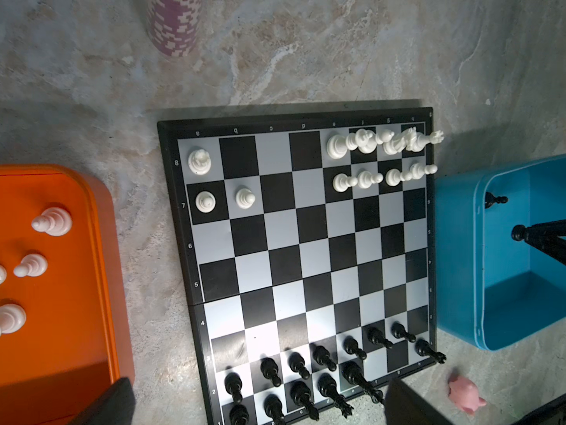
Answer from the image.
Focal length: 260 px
so is the orange tray @ (72, 343) within 10 centimetres of the fingertips in a straight line or what?
Answer: no
The spot occupied by the orange tray @ (72, 343) is where the small pinkish jar @ (173, 28) needs to end up; what move in the camera's left/right, up/down and forward/back directions gets it there?
Answer: left 9.2 centimetres, down 21.3 centimetres, forward 3.3 centimetres
